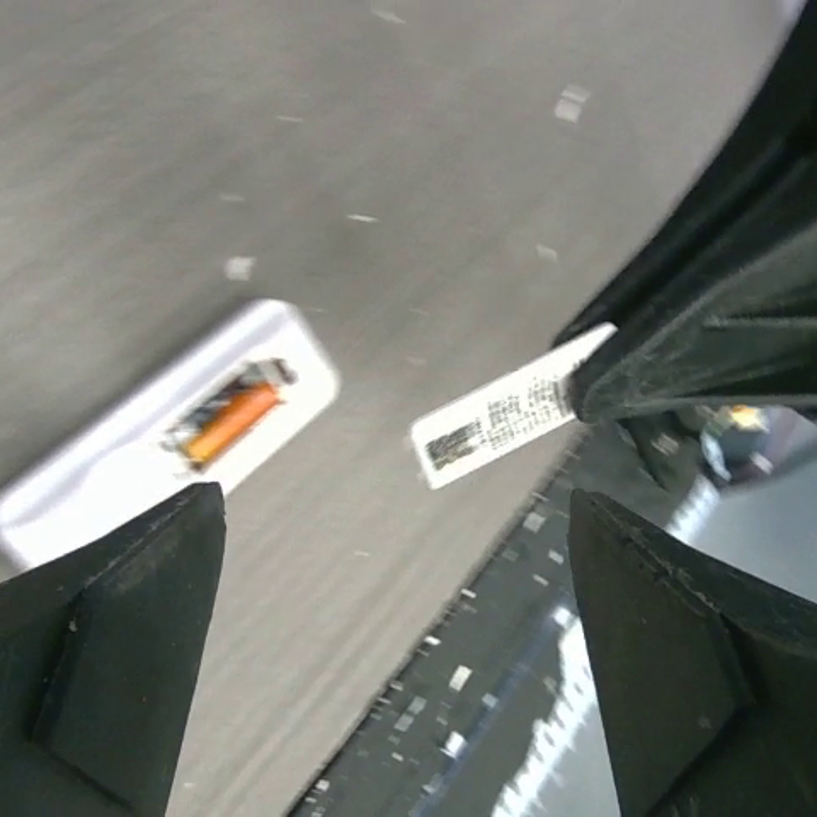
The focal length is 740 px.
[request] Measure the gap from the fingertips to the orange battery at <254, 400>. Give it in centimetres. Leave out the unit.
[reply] 14.2
